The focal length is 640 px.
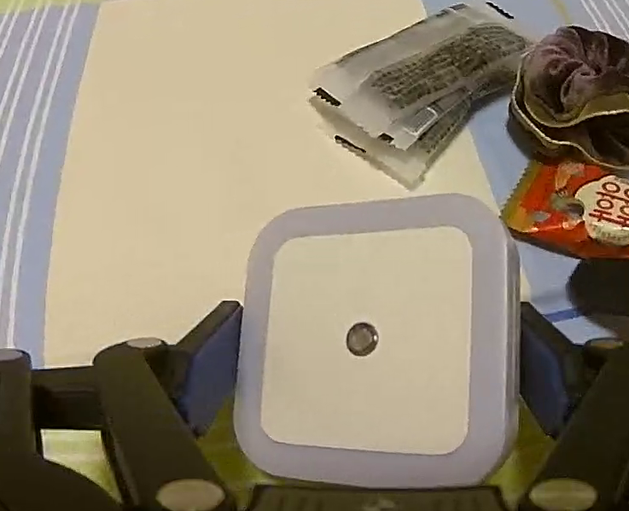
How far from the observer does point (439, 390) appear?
11.8cm

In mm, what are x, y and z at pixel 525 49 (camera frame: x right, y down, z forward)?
(78, -76, 218)

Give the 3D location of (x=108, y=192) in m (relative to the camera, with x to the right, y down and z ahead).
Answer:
(-0.068, -0.019, 0.203)

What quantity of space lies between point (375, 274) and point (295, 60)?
137 mm

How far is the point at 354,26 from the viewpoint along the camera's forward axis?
25.5 cm

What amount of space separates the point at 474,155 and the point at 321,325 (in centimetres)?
11.4

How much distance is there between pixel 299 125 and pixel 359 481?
0.454 ft

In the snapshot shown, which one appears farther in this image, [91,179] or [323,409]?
[91,179]

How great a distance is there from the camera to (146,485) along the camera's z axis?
68 mm

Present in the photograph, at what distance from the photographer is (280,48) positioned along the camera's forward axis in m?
0.245

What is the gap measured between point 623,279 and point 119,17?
0.724 feet

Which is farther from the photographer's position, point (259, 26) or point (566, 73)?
point (259, 26)

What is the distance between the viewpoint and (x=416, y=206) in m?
0.133

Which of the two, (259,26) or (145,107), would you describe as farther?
(259,26)

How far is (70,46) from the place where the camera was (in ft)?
0.788

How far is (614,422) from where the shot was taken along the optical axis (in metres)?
0.075

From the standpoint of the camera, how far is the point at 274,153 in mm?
216
